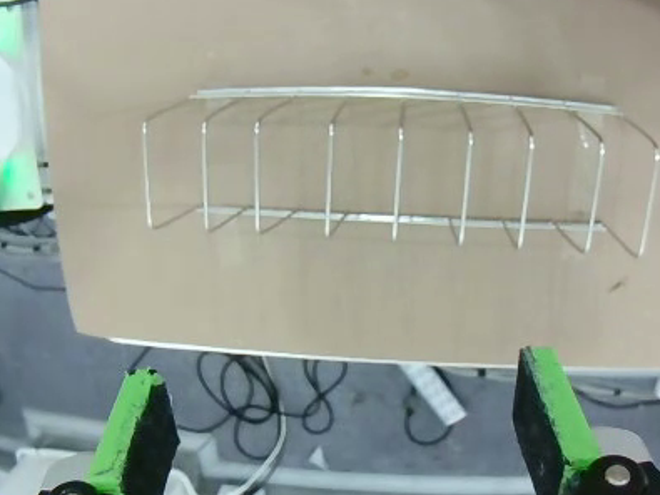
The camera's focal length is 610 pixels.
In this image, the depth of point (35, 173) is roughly 626mm.
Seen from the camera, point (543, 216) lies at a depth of 419mm.
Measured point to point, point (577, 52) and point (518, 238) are 140mm apart.
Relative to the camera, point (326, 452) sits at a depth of 1615mm.
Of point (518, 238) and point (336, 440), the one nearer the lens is point (518, 238).
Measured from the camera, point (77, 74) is 438mm away.
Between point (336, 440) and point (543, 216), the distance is 1307mm.
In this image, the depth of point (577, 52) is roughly 379mm.
